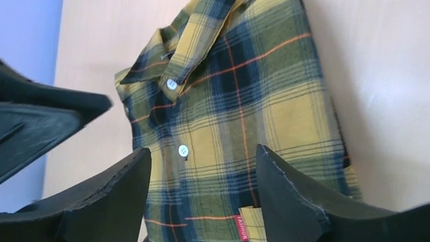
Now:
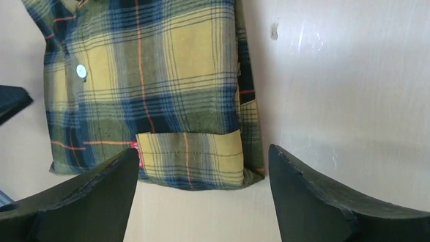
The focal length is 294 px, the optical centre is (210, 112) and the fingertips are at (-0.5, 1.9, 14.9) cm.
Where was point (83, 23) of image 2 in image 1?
[187, 108]
